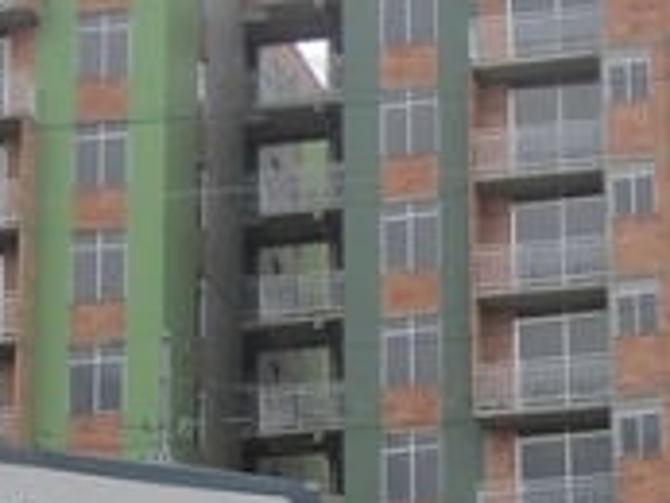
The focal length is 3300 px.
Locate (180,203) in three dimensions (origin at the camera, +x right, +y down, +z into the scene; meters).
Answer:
(-3.65, -1.14, 78.04)

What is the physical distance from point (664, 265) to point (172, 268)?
11.7 m

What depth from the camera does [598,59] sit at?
76217 millimetres

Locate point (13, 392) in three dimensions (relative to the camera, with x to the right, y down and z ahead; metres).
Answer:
(-7.41, 3.26, 76.43)

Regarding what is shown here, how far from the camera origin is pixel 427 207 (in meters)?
76.6

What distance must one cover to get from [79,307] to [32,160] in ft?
12.7

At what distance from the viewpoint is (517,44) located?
77.1 m

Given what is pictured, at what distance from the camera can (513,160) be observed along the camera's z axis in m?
76.5

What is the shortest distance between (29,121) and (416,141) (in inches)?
362

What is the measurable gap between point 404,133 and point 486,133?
1.91m

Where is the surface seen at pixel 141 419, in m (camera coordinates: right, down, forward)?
(-4.39, 3.82, 74.99)

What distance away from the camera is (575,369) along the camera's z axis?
2948 inches

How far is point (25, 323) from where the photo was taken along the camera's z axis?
7682cm

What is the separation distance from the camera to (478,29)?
3047 inches

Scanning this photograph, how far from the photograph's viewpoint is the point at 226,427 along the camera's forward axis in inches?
3144

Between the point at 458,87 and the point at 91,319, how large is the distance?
10124 mm

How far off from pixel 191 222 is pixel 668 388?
1261 cm

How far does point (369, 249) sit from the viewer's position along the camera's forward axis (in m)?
76.6
